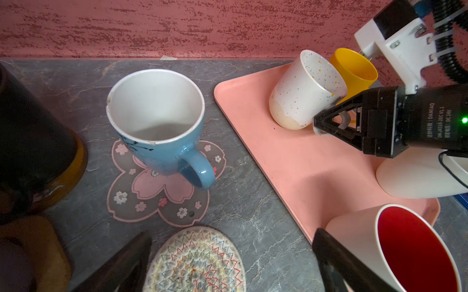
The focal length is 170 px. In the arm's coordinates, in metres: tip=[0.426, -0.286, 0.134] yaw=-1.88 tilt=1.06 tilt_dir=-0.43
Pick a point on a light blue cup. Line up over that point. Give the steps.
Light blue cup: pixel (156, 118)
Where the gripper would land: (210, 250)
Error right in the picture ≈ -0.078 m
Error up in the picture ≈ 0.125 m
Picture right, in the arm's axes = (cos(yaw), sin(yaw)) = (cos(-1.88), sin(-1.88)) = (-0.304, -0.953)
Picture up, in the arm's axes = (-sin(yaw), cos(yaw)) = (0.953, -0.304)
Move = error right · picture right + error up · picture up = -0.078 · (-0.304, -0.953) + 0.125 · (0.953, -0.304) = (0.143, 0.036) m
New position = tip + move = (0.426, -0.286) + (0.143, 0.036) = (0.569, -0.250) m
Distance to move = √(0.143² + 0.036²) = 0.147 m
Lined up to begin with (within 0.02 m)? 0.147 ≥ 0.02, so no
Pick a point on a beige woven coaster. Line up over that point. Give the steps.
Beige woven coaster: pixel (195, 260)
Where the gripper would land: (210, 250)
Error right in the picture ≈ -0.016 m
Error up in the picture ≈ -0.009 m
Picture right, in the arm's axes = (cos(yaw), sin(yaw)) = (cos(-1.88), sin(-1.88)) = (-0.304, -0.953)
Picture up, in the arm's axes = (-sin(yaw), cos(yaw)) = (0.953, -0.304)
Move = error right · picture right + error up · picture up = -0.016 · (-0.304, -0.953) + (-0.009) · (0.953, -0.304) = (-0.004, 0.018) m
New position = tip + move = (0.426, -0.286) + (-0.004, 0.018) = (0.422, -0.268) m
Distance to move = √((-0.004)² + 0.018²) = 0.018 m
Lined up to begin with (within 0.02 m)? 0.018 < 0.02, so yes
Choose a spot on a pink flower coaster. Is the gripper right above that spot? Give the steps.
Pink flower coaster: pixel (151, 197)
Where the gripper would land: (210, 250)
Error right in the picture ≈ -0.076 m
Error up in the picture ≈ 0.053 m
Picture right, in the arm's axes = (cos(yaw), sin(yaw)) = (cos(-1.88), sin(-1.88)) = (-0.304, -0.953)
Picture up, in the arm's axes = (-sin(yaw), cos(yaw)) = (0.953, -0.304)
Move = error right · picture right + error up · picture up = -0.076 · (-0.304, -0.953) + 0.053 · (0.953, -0.304) = (0.074, 0.056) m
New position = tip + move = (0.426, -0.286) + (0.074, 0.056) = (0.500, -0.230) m
Distance to move = √(0.074² + 0.056²) = 0.093 m
Lined up (within 0.02 m)? 0.093 ≥ 0.02, so no
